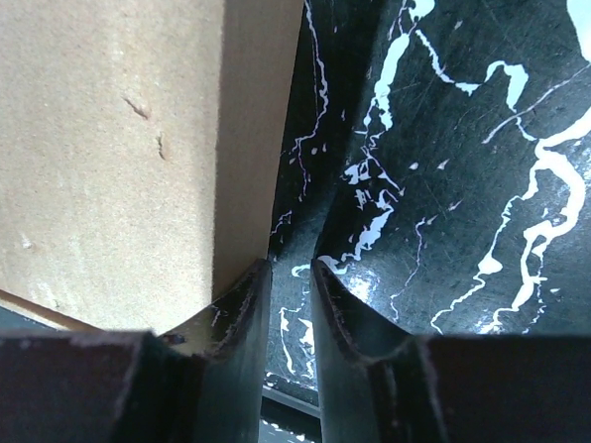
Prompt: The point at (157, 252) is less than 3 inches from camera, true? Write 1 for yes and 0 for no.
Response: 0

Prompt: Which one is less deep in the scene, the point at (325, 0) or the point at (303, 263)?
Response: The point at (325, 0).

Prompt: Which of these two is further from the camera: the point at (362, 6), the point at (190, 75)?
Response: The point at (362, 6).

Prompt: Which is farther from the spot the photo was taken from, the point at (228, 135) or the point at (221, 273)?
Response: The point at (221, 273).

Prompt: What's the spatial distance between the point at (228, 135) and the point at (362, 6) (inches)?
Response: Around 2.2 inches.

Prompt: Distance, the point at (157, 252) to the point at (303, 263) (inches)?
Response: Around 2.7 inches.

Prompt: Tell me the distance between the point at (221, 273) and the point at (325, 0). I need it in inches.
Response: Around 3.1 inches.

